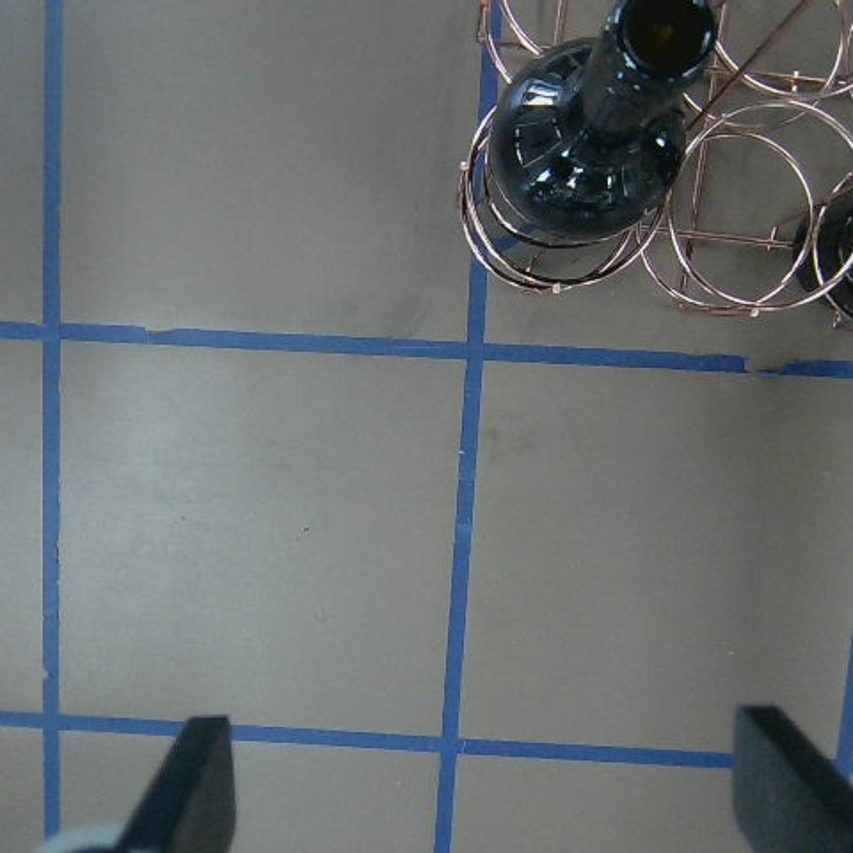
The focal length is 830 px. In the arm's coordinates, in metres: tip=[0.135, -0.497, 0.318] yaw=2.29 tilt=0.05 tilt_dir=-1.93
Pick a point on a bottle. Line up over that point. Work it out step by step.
Bottle: pixel (587, 125)
Going straight down, the gripper lands at: (452, 489)
Gap right in the picture ~ 0.044 m
Gap up in the picture ~ 0.145 m
Picture right, in the arm's axes = (cos(yaw), sin(yaw)) = (cos(2.29), sin(2.29)) = (-0.659, 0.752)
Picture up, in the arm's axes = (-sin(yaw), cos(yaw)) = (-0.752, -0.659)
Move = gap right * picture right + gap up * picture up = 0.044 * (-0.659, 0.752) + 0.145 * (-0.752, -0.659) = (-0.138, -0.062) m
Goal = tip + move = (0.135, -0.497) + (-0.138, -0.062) = (-0.003, -0.559) m
Length of the move = sqrt((-0.138)**2 + (-0.062)**2) = 0.151 m
Lined up already (within 0.02 m)? 0.151 >= 0.02, so no
